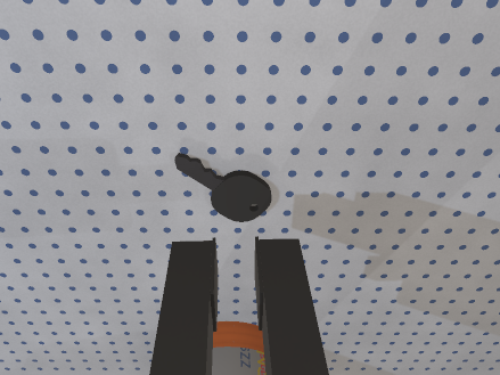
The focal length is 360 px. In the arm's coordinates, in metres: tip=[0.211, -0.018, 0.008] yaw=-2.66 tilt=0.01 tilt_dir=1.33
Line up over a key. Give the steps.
Key: pixel (229, 189)
Spot straight below the gripper: (234, 184)
Gap right in the picture ~ -0.003 m
Gap up in the picture ~ -0.003 m
Picture right, in the arm's axes = (cos(yaw), sin(yaw)) = (cos(-2.66), sin(-2.66)) = (-0.886, -0.463)
Picture up, in the arm's axes = (-sin(yaw), cos(yaw)) = (0.463, -0.886)
Move = gap right * picture right + gap up * picture up = -0.003 * (-0.886, -0.463) + (-0.003) * (0.463, -0.886) = (0.001, 0.004) m
New position = tip + move = (0.211, -0.018) + (0.001, 0.004) = (0.212, -0.014) m
Distance to move = sqrt(0.001**2 + 0.004**2) = 0.004 m
Lined up before moving (within 0.02 m)? 0.004 < 0.02, so yes
